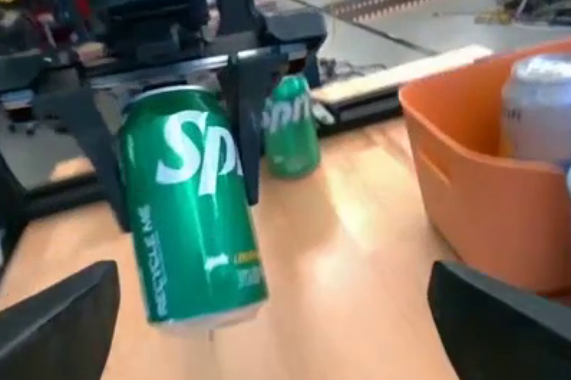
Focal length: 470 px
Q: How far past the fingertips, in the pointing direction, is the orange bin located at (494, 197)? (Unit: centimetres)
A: 18.3 cm
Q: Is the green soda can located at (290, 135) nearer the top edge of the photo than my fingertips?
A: Yes
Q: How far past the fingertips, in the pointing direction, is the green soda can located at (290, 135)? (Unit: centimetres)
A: 42.1 cm
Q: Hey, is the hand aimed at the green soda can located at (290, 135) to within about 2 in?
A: No
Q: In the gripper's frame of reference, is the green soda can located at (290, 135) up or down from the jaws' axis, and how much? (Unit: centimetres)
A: 5.0 cm down
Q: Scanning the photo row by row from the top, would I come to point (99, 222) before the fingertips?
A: Yes
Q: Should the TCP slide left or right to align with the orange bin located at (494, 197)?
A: Right
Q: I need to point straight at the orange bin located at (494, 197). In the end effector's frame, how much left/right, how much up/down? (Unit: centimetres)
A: 15.2 cm right / 4.0 cm down
